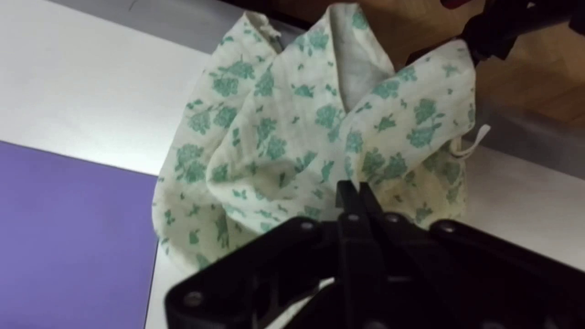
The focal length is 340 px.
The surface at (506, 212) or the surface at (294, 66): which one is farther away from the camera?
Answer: surface at (506, 212)
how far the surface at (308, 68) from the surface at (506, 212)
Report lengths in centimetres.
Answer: 17.8
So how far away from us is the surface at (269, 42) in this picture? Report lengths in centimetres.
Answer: 20.1
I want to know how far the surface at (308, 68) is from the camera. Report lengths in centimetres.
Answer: 20.7
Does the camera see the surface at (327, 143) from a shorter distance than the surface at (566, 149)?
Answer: yes
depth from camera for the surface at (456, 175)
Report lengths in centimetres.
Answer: 20.8
